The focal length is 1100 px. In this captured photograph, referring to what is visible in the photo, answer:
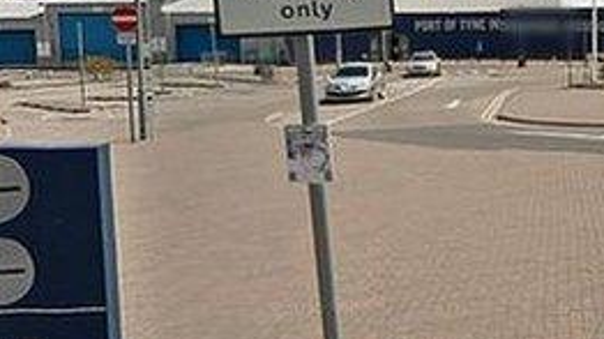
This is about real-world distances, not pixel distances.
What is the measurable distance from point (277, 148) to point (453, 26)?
5733 cm

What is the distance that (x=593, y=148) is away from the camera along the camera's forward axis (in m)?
21.8

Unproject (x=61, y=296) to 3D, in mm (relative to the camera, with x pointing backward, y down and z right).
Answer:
(-4730, 538, -1026)

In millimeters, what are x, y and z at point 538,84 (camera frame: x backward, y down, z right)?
(-47923, -3758, 10415)

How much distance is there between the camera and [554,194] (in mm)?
14688

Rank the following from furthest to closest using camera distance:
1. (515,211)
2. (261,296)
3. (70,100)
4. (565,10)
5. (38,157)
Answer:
(565,10)
(70,100)
(515,211)
(261,296)
(38,157)

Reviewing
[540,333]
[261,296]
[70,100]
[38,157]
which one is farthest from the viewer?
[70,100]

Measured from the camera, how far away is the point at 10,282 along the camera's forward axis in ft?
15.5

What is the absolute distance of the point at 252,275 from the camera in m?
10.3

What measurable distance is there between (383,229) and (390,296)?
141 inches

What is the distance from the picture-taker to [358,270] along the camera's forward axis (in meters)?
10.2

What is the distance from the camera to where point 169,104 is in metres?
43.2

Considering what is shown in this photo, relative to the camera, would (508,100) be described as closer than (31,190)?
No

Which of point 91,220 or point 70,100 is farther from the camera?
point 70,100

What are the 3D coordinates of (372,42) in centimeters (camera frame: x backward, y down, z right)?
(-7065, -823, 456)

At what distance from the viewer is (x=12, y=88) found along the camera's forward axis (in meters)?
56.6

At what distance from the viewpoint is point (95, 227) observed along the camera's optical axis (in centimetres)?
468

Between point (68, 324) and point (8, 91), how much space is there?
51896mm

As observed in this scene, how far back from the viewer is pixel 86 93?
4941 centimetres

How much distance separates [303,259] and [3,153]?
6573mm

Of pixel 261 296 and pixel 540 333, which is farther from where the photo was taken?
pixel 261 296

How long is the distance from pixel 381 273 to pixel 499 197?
17.0 ft

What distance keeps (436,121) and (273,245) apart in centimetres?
1920
